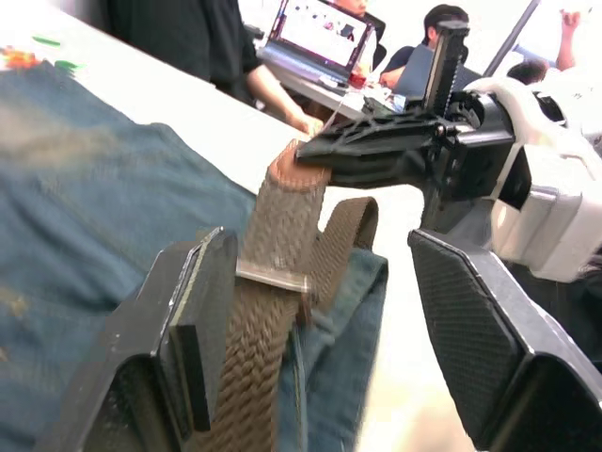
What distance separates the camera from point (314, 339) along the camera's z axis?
24.0 centimetres

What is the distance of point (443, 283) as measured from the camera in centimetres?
8.1

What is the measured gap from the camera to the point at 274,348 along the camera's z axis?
0.397 ft

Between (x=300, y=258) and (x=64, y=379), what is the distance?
125 mm

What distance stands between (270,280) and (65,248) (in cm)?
17.1

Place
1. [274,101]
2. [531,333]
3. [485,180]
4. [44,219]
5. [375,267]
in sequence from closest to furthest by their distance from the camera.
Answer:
[531,333] → [485,180] → [44,219] → [375,267] → [274,101]

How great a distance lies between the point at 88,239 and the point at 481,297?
0.831 ft

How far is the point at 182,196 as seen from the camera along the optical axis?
340mm

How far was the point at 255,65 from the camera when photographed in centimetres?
111.9

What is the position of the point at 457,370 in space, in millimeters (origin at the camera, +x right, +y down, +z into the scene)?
(32, 29, 73)

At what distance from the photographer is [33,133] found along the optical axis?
0.319m

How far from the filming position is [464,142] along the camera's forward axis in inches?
6.47

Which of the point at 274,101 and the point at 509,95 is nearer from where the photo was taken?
the point at 509,95

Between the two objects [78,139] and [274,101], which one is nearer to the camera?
[78,139]

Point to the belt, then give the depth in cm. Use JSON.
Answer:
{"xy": [264, 312], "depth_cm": 12.6}

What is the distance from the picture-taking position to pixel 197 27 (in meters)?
0.805

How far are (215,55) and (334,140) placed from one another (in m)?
0.806

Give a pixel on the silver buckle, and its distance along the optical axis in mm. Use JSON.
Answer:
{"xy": [274, 275], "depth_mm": 139}

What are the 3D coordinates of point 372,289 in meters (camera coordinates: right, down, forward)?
(0.061, 0.055, 0.311)
